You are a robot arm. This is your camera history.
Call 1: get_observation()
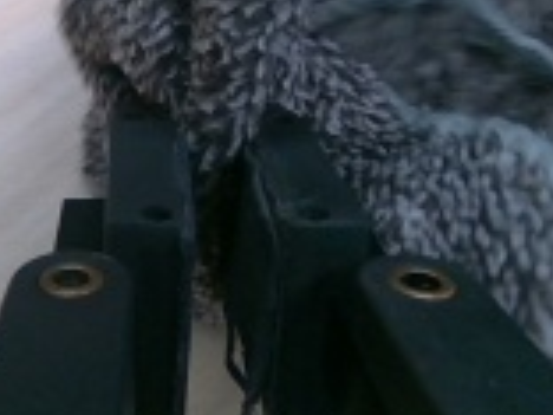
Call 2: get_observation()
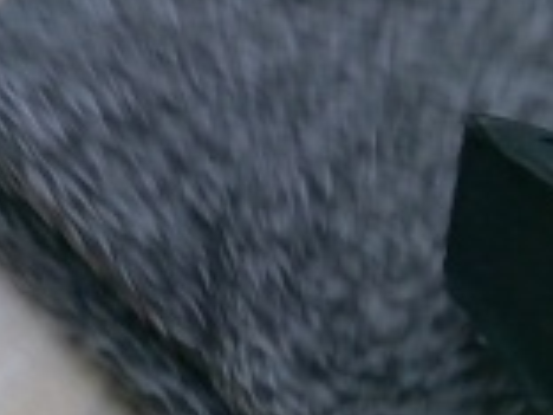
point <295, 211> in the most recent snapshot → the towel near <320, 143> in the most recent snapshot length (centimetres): 1.6
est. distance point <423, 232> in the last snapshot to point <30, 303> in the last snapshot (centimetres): 7.1
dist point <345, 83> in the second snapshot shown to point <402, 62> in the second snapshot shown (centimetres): 1.5
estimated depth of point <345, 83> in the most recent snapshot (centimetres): 16.1
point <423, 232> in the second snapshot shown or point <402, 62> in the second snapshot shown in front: point <423, 232> in the second snapshot shown
